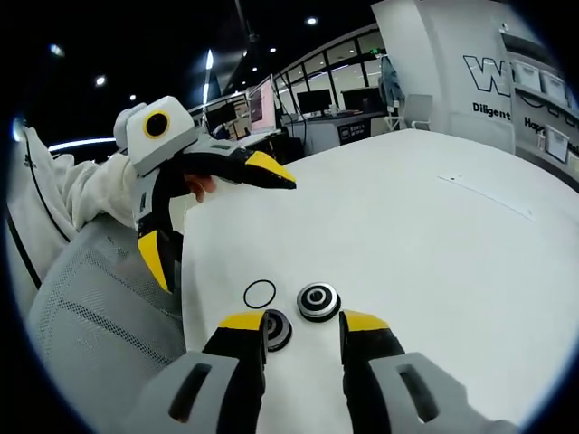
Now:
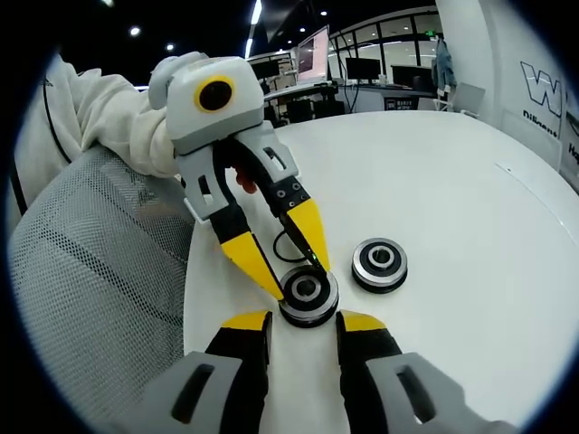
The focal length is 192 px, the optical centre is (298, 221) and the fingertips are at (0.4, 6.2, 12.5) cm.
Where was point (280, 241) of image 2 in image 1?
[248, 292]
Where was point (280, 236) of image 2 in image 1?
[248, 288]
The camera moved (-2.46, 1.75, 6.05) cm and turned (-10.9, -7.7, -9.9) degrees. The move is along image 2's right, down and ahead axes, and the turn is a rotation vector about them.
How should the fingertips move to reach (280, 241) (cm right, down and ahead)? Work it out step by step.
In image 1: (248, 292)
Lens distortion: too large to triangulate
Depth by eye ~ 18.2 cm
Right of the camera = (x - centre x) * depth / focal length = (280 - 298) * 18.2 / 192 = -1.7 cm
Down from the camera = (y - centre y) * depth / focal length = (241 - 221) * 18.2 / 192 = 1.9 cm
From the fingertips = (right, down, depth) - fingertips = (-1.7, 1.9, 18.2) - (0.4, 6.2, 12.5) = (-2.1, -4.3, 5.7) cm
Is that point where the fingertips would close? no
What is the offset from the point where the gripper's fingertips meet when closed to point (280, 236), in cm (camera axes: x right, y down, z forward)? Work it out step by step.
In image 1: (248, 288)
Lens distortion: too large to triangulate
Depth by eye ~ 18.7 cm
Right of the camera ~ -1.9 cm
Down from the camera ~ 1.4 cm
From the fingertips = (right, down, depth) - fingertips = (-1.9, 1.4, 18.7) - (0.4, 6.2, 12.5) = (-2.3, -4.8, 6.2) cm
Is that point where the fingertips would close? no
